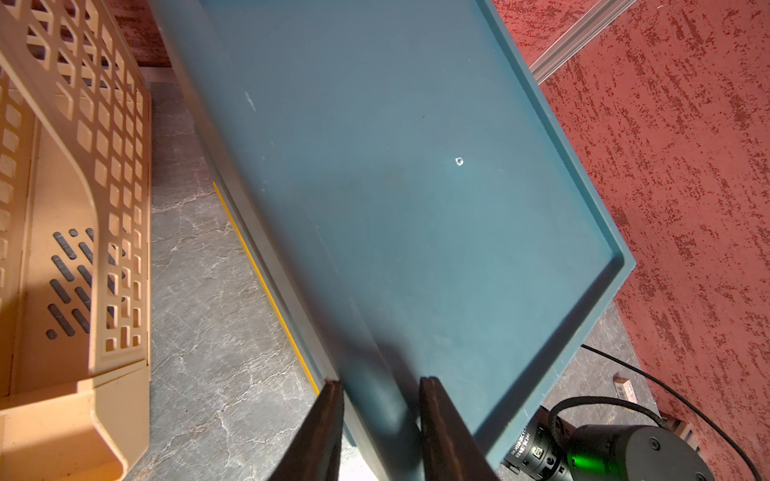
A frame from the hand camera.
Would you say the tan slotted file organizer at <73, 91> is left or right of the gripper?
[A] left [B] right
A
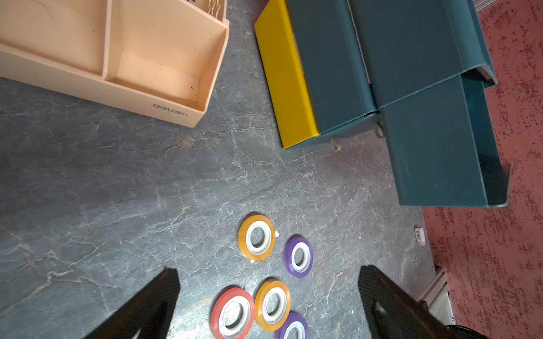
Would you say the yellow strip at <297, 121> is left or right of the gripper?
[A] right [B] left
A
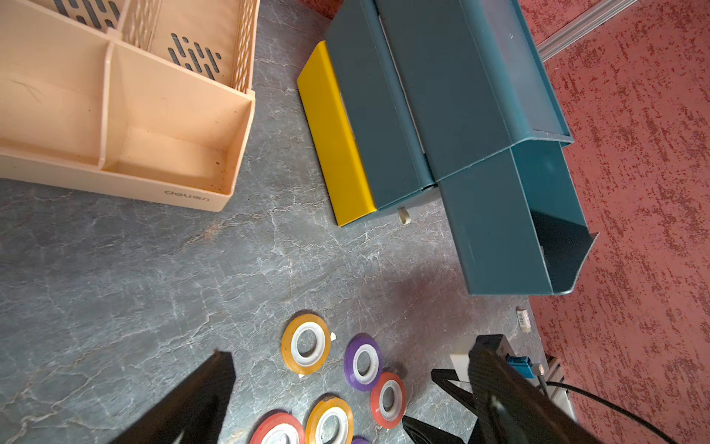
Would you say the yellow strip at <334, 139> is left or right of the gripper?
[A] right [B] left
B
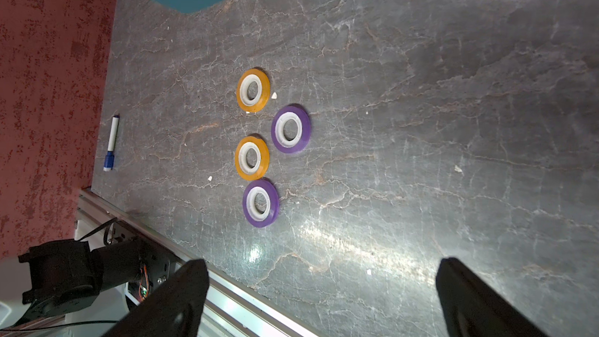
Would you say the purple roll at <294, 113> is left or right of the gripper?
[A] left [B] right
A
